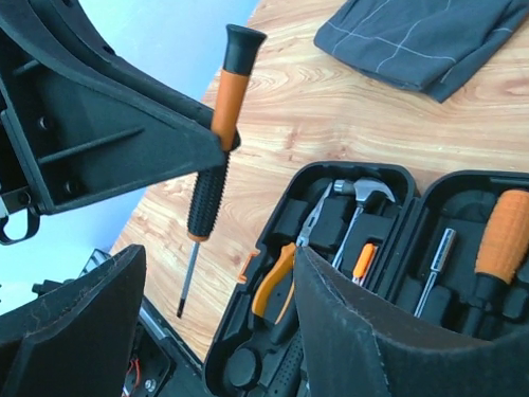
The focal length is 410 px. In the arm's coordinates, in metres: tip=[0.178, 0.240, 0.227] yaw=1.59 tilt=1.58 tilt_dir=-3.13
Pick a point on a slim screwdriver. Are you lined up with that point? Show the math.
Slim screwdriver: at (244, 40)
Going straight down, the gripper lands at: (451, 390)
Offset right in the image ≈ 0.042 m (measured in the arm's xy plane; from this camera angle, the point appears left of the landing spot)
Offset up in the image ≈ 0.059 m
Image right, in the arm's axes = (cos(yaw), sin(yaw)) = (cos(1.59), sin(1.59)) = (-0.019, 1.000)
Image up, in the arm's axes = (-sin(yaw), cos(yaw)) = (-1.000, -0.019)
Move = offset right * image right + offset up * image up = 0.042 * (-0.019, 1.000) + 0.059 * (-1.000, -0.019) = (-0.060, 0.041) m
Target = tip + move = (0.178, 0.240) + (-0.060, 0.041) = (0.118, 0.281) m
Distance to move = sqrt((-0.060)^2 + 0.041^2) = 0.073 m
Lined up (within 0.02 m)? 0.073 >= 0.02, so no
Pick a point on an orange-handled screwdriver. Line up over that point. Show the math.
Orange-handled screwdriver: at (515, 216)
Going straight down, the gripper lands at: (451, 390)
Offset right in the image ≈ 0.083 m
Offset up in the image ≈ 0.083 m
Image right, in the arm's axes = (cos(yaw), sin(yaw)) = (cos(1.59), sin(1.59)) = (-0.019, 1.000)
Image up, in the arm's axes = (-sin(yaw), cos(yaw)) = (-1.000, -0.019)
Move = offset right * image right + offset up * image up = 0.083 * (-0.019, 1.000) + 0.083 * (-1.000, -0.019) = (-0.085, 0.081) m
Target = tip + move = (0.178, 0.240) + (-0.085, 0.081) = (0.093, 0.321) m
Distance to move = sqrt((-0.085)^2 + 0.081^2) = 0.117 m
Lined up before moving (within 0.02 m)? 0.117 >= 0.02, so no
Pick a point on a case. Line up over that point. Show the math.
Case: at (254, 366)
Going straight down, the gripper lands at: (451, 390)
Offset right in the image ≈ -0.156 m
Offset up in the image ≈ 0.049 m
Image right, in the arm's axes = (cos(yaw), sin(yaw)) = (cos(1.59), sin(1.59)) = (-0.019, 1.000)
Image up, in the arm's axes = (-sin(yaw), cos(yaw)) = (-1.000, -0.019)
Move = offset right * image right + offset up * image up = -0.156 * (-0.019, 1.000) + 0.049 * (-1.000, -0.019) = (-0.046, -0.157) m
Target = tip + move = (0.178, 0.240) + (-0.046, -0.157) = (0.132, 0.083) m
Distance to move = sqrt((-0.046)^2 + (-0.157)^2) = 0.164 m
Lined up before moving (within 0.02 m)? 0.164 >= 0.02, so no
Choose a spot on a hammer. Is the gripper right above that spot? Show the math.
Hammer: at (367, 188)
Going straight down, the gripper lands at: (451, 390)
Offset right in the image ≈ -0.009 m
Offset up in the image ≈ 0.168 m
Image right, in the arm's axes = (cos(yaw), sin(yaw)) = (cos(1.59), sin(1.59)) = (-0.019, 1.000)
Image up, in the arm's axes = (-sin(yaw), cos(yaw)) = (-1.000, -0.019)
Move = offset right * image right + offset up * image up = -0.009 * (-0.019, 1.000) + 0.168 * (-1.000, -0.019) = (-0.168, -0.012) m
Target = tip + move = (0.178, 0.240) + (-0.168, -0.012) = (0.010, 0.228) m
Distance to move = sqrt((-0.168)^2 + (-0.012)^2) = 0.168 m
Lined up (within 0.02 m)? 0.168 >= 0.02, so no
